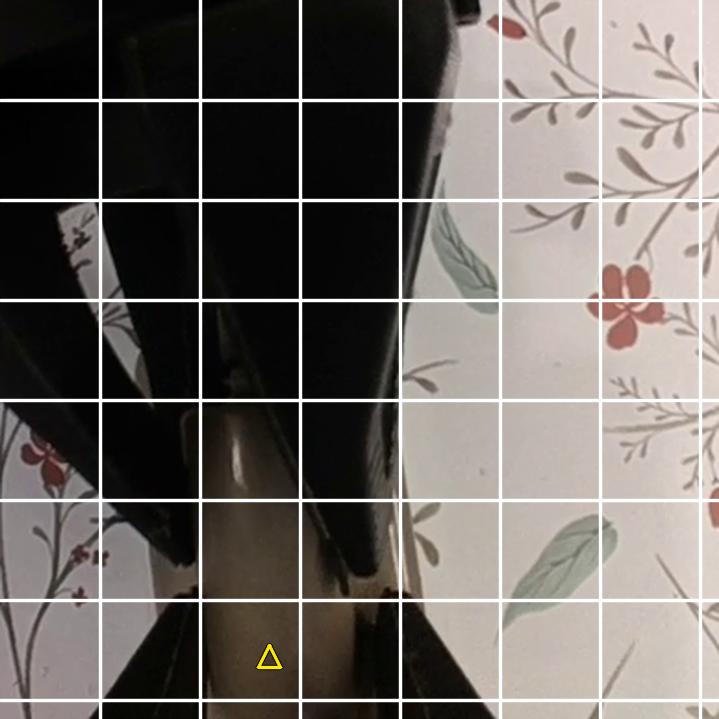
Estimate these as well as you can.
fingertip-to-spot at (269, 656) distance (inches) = 0.4
